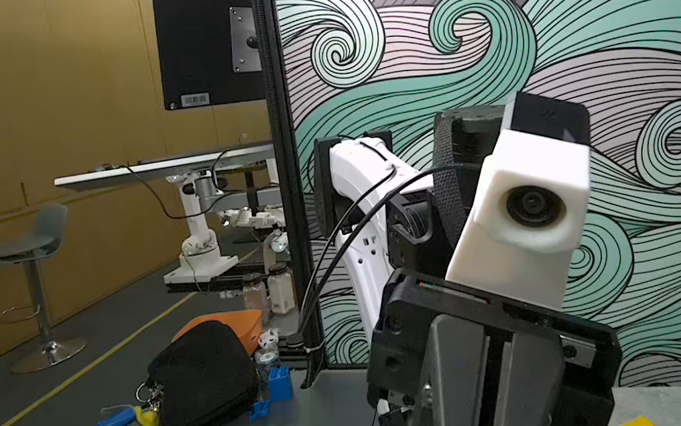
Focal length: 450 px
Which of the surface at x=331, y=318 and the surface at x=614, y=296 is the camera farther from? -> The surface at x=331, y=318.
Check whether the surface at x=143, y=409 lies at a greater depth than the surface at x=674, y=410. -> Yes.
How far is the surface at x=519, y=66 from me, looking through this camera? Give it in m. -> ~0.661 metres.
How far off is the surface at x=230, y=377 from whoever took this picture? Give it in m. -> ~0.784 metres.
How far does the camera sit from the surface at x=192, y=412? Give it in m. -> ~0.736 metres.
